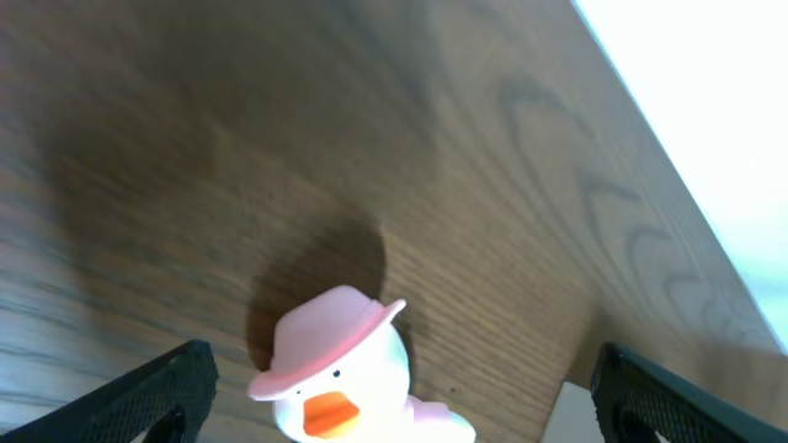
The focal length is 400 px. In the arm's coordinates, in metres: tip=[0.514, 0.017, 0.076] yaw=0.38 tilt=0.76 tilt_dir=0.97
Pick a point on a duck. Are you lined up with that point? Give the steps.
Duck: at (335, 382)
Where the gripper would land, going straight down: (262, 291)
Offset right in the image ≈ 0.008 m
Offset up in the image ≈ -0.021 m
Image right, in the arm's axes = (cos(yaw), sin(yaw)) = (cos(0.38), sin(0.38)) = (0.929, 0.371)
Image up, in the arm's axes = (-sin(yaw), cos(yaw)) = (-0.371, 0.929)
Move = offset right × image right + offset up × image up = 0.008 × (0.929, 0.371) + (-0.021) × (-0.371, 0.929) = (0.015, -0.017) m
New position = tip + move = (0.514, 0.017) + (0.015, -0.017) = (0.529, 0.000) m
Length of the move = √(0.015² + (-0.017)²) = 0.023 m
Lined up (within 0.02 m)? 0.023 ≥ 0.02, so no
